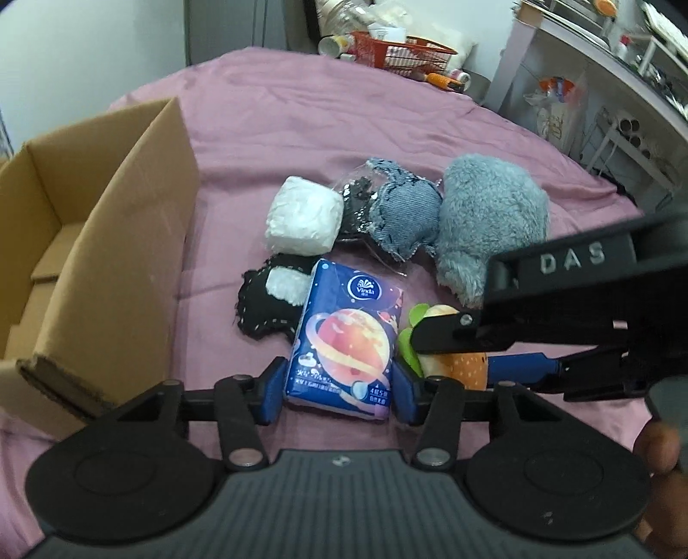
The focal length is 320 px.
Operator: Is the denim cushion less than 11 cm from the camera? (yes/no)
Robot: no
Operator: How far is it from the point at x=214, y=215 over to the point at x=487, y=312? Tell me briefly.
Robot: Just about 20.3 cm.
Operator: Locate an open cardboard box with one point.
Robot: x=129, y=258
